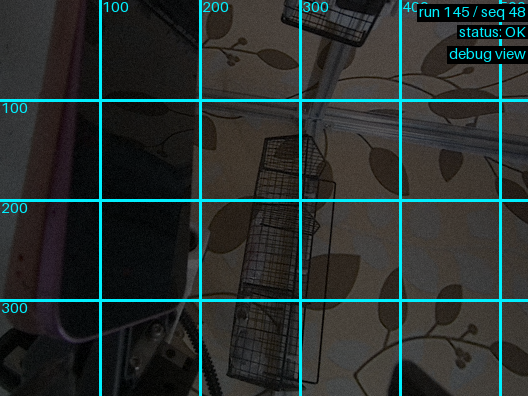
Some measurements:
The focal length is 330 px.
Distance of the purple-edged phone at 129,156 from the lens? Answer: approximately 114 mm
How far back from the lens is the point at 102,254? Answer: approximately 101 mm
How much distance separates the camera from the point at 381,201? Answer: approximately 707 mm
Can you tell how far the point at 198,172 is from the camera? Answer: approximately 709 mm
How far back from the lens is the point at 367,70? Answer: approximately 627 mm
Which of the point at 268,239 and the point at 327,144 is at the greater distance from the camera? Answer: the point at 327,144
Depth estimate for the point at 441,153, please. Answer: approximately 755 mm
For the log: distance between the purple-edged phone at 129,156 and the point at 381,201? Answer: approximately 660 mm
